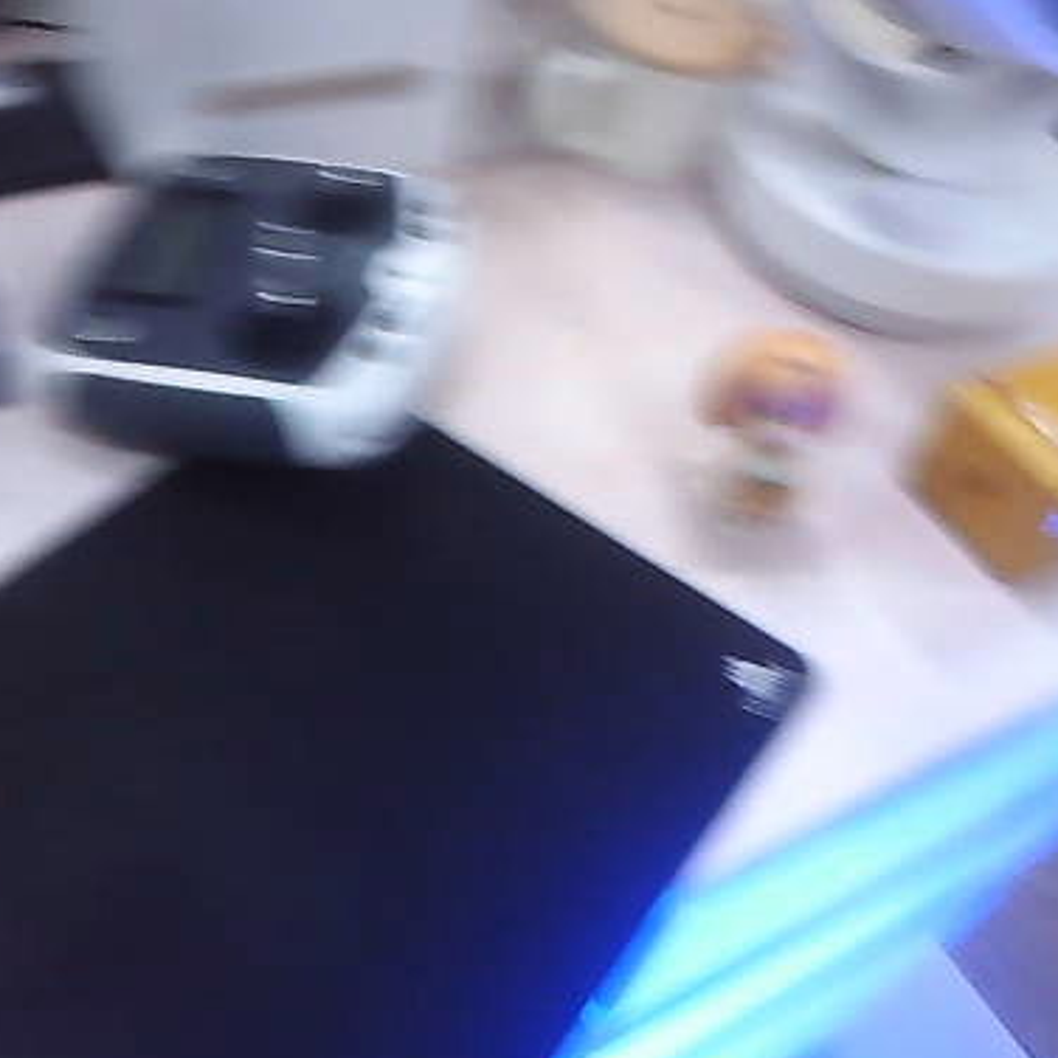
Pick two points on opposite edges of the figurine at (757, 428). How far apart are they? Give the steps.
Physical span ≈ 7.5 cm
Edges: (723, 501), (802, 333)
Span in pixels = √((802 - 723)² + (501 - 333)²) = 186 px
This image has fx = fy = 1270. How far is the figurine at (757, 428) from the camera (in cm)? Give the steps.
Distance = focal length · physical span / span in pixels = 1270 · 7.5 / 186 = 51.2 cm
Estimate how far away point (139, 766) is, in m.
0.437
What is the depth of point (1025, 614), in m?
0.562
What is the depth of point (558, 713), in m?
0.481
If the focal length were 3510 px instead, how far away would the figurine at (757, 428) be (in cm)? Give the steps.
Distance = focal length · physical span / span in pixels = 3510 · 7.5 / 186 = 141.5 cm
